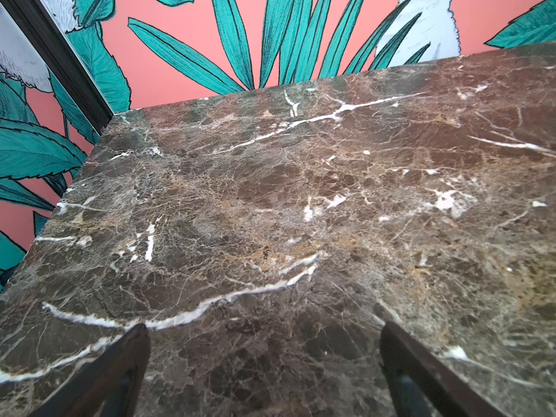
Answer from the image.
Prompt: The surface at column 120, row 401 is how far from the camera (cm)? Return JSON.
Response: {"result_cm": 7.7}

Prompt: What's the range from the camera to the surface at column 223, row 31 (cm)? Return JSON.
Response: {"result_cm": 33.6}

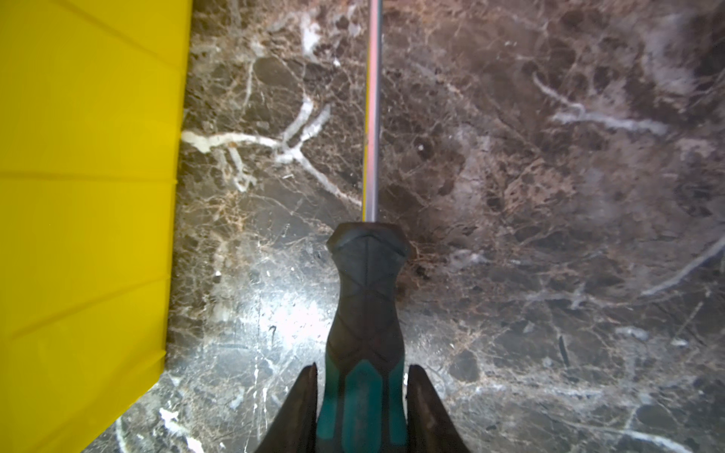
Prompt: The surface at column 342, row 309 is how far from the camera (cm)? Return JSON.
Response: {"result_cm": 8.3}

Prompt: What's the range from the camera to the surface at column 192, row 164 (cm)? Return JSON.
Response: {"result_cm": 12.7}

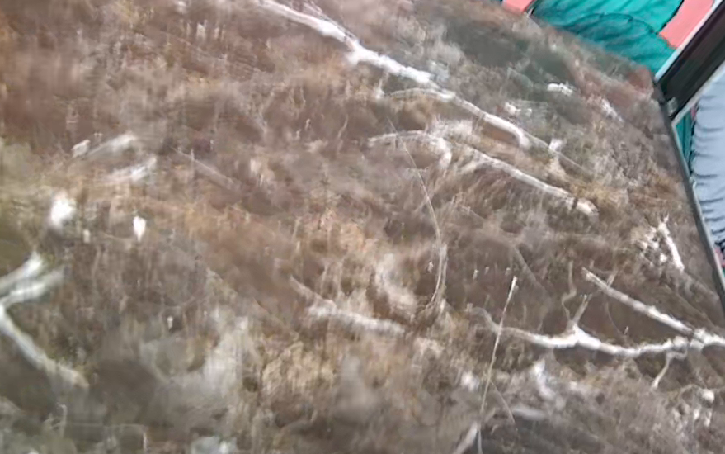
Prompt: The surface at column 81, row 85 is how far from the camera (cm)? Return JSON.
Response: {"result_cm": 31.2}

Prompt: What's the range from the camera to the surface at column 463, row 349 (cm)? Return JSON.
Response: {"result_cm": 28.2}

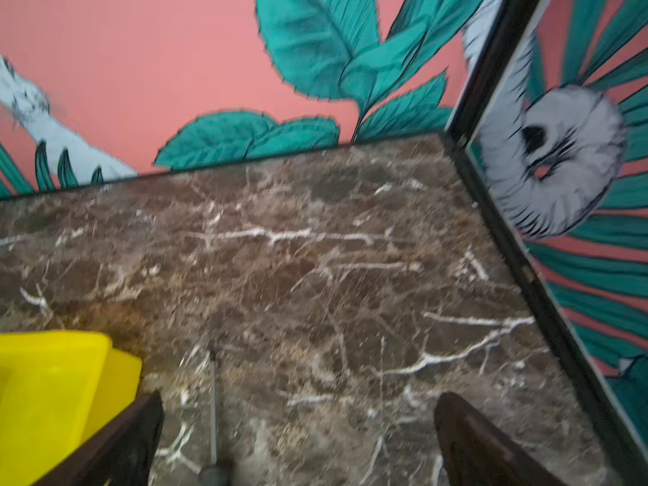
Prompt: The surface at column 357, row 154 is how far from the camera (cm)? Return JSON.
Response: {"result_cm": 45.5}

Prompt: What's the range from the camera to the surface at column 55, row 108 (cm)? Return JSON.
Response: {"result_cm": 36.7}

